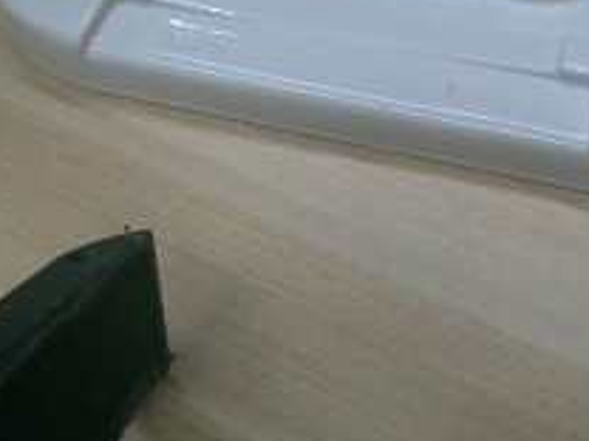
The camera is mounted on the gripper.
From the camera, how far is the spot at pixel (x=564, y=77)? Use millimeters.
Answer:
102
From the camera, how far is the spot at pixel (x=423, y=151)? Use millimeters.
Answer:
109
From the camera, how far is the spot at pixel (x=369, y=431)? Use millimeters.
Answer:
92
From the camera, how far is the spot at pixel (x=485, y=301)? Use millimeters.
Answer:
98
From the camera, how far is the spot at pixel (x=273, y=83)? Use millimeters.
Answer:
112
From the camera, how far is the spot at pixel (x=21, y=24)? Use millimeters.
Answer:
127
